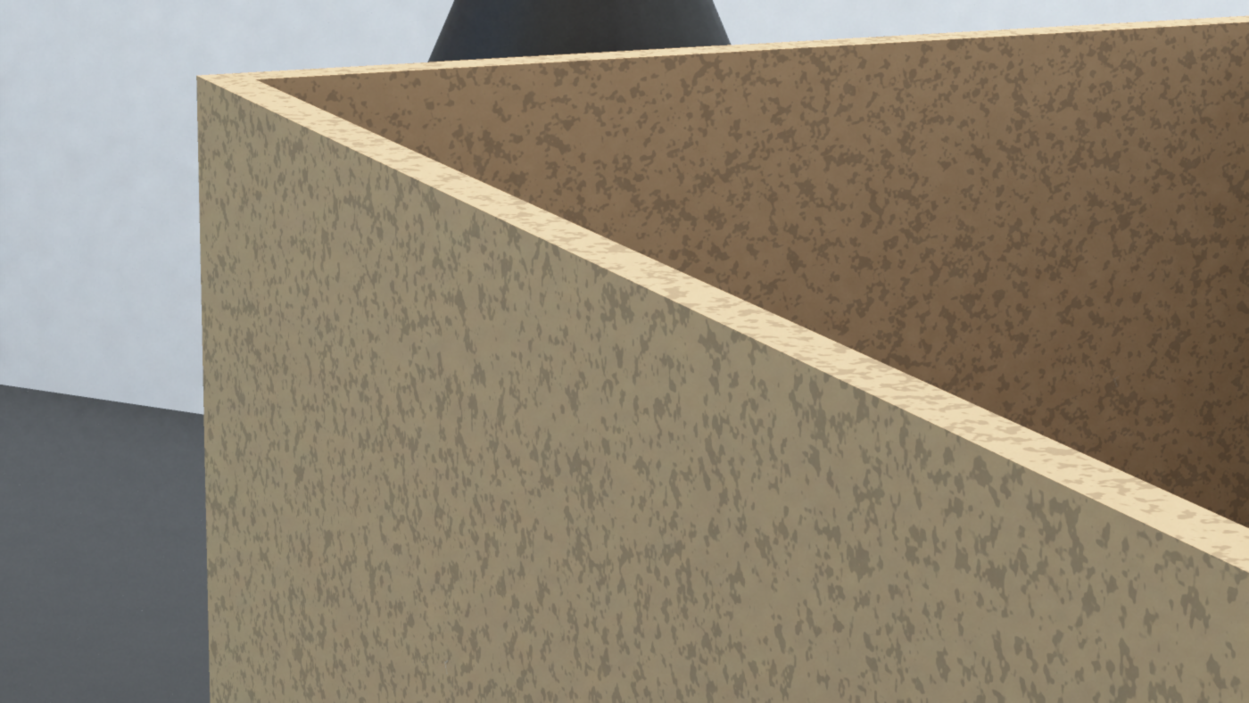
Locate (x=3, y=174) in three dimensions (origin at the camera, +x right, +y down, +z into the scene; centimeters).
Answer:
(-86.8, -24.7, 455.2)

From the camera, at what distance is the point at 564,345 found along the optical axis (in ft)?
1.208

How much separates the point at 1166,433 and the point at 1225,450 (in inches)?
0.52

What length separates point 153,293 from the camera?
14.683 feet

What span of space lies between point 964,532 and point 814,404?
0.096 ft

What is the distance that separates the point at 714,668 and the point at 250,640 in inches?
6.42

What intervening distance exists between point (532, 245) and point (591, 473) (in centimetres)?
2.8

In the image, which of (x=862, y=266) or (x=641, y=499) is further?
(x=862, y=266)

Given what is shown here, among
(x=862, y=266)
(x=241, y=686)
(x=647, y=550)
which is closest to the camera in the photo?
(x=647, y=550)

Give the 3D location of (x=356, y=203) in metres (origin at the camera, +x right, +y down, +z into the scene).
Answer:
(-0.035, -0.019, 0.428)

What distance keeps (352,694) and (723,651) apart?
0.121m

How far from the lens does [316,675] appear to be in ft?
1.512

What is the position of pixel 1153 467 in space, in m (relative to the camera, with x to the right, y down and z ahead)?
(0.092, 0.020, 0.568)

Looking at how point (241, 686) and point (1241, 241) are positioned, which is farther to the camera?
point (1241, 241)

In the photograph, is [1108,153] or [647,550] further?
[1108,153]

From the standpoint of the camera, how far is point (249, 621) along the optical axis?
48.8 centimetres

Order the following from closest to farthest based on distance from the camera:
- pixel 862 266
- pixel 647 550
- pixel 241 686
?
pixel 647 550 → pixel 241 686 → pixel 862 266

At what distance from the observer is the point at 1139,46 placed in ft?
1.799

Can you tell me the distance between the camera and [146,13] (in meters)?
4.385

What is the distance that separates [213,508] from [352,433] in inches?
2.72

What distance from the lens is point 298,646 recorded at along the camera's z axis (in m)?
0.467

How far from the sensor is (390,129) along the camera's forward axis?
0.495 m

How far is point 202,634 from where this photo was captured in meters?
3.556
